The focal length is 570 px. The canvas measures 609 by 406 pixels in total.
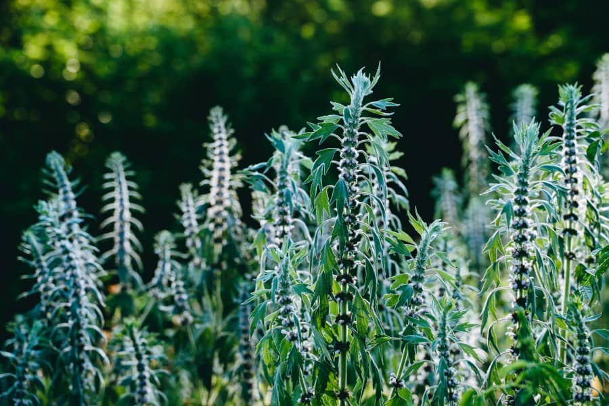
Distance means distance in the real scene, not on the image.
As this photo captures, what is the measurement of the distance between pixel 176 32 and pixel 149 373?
7.05 m

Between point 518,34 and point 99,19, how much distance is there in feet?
23.8

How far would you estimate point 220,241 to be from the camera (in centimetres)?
387

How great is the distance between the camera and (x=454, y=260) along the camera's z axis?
360cm

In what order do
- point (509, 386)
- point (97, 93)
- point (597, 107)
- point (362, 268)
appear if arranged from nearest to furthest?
point (509, 386) < point (597, 107) < point (362, 268) < point (97, 93)

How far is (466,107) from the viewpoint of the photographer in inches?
243

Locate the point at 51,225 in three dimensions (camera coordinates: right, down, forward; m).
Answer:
(-1.61, 0.14, 3.62)

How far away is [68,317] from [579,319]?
9.73 feet

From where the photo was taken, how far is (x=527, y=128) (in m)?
2.43

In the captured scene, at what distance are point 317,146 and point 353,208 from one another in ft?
19.2

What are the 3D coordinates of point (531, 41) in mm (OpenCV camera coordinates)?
(4020, -2858, 10047)

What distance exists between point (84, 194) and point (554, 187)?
610cm

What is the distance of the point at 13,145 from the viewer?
7262 millimetres

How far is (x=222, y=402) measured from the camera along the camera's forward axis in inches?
167

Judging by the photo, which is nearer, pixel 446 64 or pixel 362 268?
pixel 362 268

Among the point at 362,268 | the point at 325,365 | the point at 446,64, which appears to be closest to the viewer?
the point at 325,365

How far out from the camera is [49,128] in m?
7.54

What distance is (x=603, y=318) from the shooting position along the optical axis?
17.4 feet

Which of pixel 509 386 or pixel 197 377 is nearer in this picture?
pixel 509 386

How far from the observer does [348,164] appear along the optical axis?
92.7 inches

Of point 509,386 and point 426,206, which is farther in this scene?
point 426,206

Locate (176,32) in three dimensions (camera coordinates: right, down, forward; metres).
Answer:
(-2.07, -2.75, 9.17)

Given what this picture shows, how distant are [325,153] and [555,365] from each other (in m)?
1.35
